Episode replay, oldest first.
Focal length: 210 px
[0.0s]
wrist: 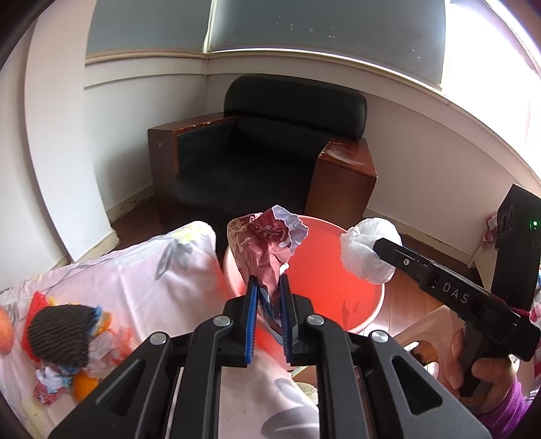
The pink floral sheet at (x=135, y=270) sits 0.26 metres from the camera.
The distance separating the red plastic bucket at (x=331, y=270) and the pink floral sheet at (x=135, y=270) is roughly 0.33 metres.
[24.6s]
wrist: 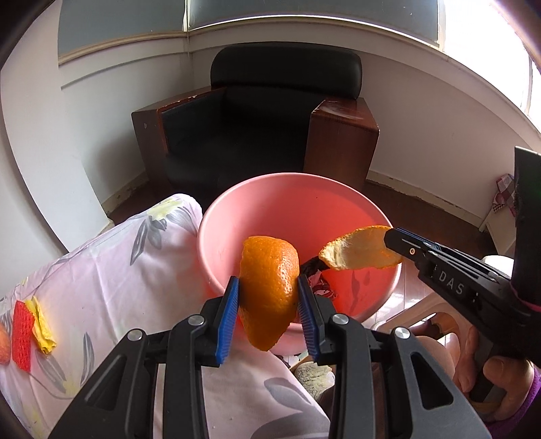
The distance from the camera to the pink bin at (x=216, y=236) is 0.24 metres.
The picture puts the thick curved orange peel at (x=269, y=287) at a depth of 0.11 metres.
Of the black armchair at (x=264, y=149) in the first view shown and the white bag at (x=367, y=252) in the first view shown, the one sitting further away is the black armchair.
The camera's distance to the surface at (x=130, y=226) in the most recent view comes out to 0.24 metres.
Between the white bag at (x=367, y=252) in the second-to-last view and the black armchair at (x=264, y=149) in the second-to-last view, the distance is 0.97 metres.
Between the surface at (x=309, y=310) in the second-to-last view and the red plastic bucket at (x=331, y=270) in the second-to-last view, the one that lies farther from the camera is the red plastic bucket at (x=331, y=270) in the second-to-last view.
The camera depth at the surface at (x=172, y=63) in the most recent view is 0.95 metres.
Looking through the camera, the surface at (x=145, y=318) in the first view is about 0.21 metres away.
